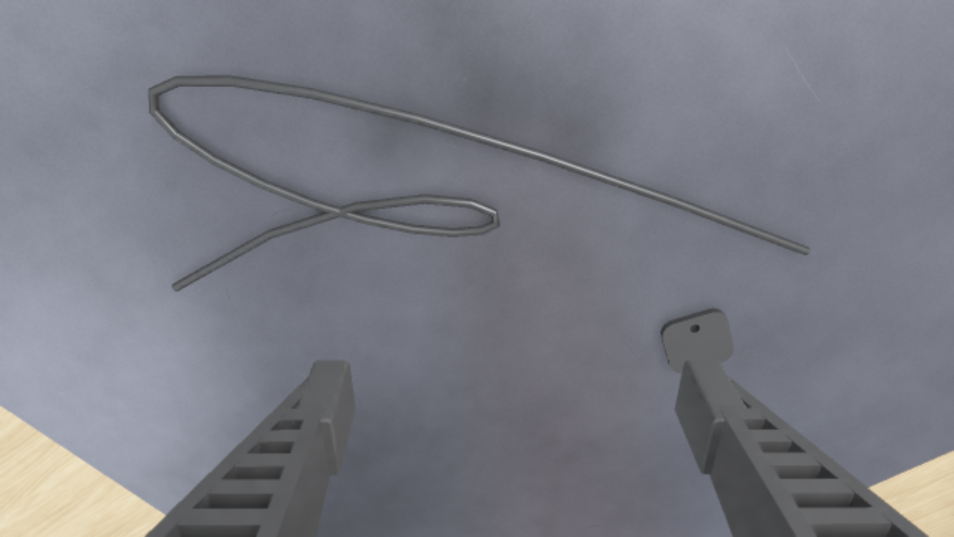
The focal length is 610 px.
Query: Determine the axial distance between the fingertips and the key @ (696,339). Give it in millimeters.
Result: Still 84 mm.
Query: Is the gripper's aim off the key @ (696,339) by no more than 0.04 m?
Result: no
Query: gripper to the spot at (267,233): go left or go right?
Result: Going by the photo, left.
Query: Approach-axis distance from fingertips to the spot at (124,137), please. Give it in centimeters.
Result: Something like 8.3 cm.
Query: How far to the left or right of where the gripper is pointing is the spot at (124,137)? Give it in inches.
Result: Should be 5.0 in to the left.
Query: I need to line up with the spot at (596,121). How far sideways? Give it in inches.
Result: Maybe 1.2 in to the right.
